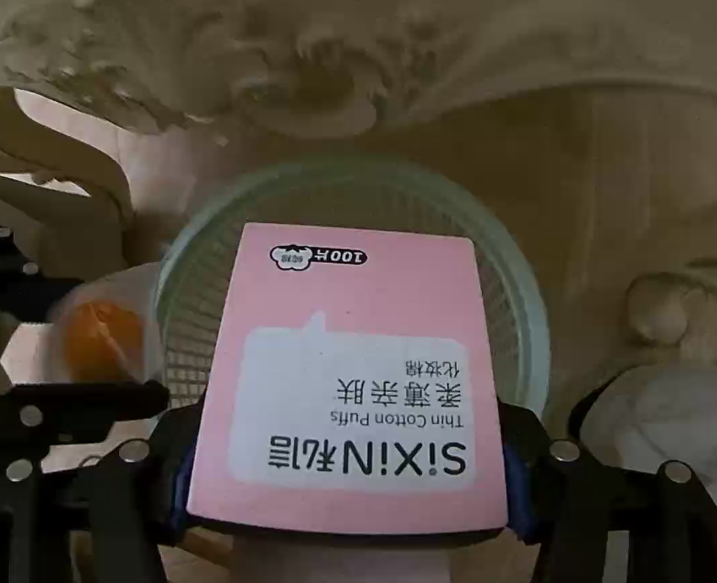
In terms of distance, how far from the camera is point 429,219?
0.26 m

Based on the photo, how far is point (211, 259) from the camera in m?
0.28

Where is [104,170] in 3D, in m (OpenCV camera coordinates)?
(-0.338, -0.156, 0.462)

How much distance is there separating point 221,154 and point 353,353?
57.1 cm

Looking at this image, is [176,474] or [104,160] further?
[104,160]

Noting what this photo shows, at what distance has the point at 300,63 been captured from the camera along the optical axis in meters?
0.15

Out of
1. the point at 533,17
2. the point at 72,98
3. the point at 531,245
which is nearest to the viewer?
the point at 533,17

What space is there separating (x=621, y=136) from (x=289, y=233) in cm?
52.6

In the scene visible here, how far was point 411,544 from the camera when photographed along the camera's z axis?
0.244 ft

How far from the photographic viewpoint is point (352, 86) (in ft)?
0.53

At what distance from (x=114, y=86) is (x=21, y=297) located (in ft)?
0.45

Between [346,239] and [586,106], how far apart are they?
520 mm

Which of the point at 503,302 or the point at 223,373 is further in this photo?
the point at 503,302

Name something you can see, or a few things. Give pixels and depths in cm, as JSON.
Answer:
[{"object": "pink cotton-puff box", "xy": [354, 379], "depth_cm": 8.4}]

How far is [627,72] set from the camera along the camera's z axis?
11.9cm

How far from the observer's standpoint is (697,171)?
402 mm

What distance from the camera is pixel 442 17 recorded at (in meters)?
0.12

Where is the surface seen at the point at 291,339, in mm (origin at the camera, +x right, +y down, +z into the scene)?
(-14, 10, 88)
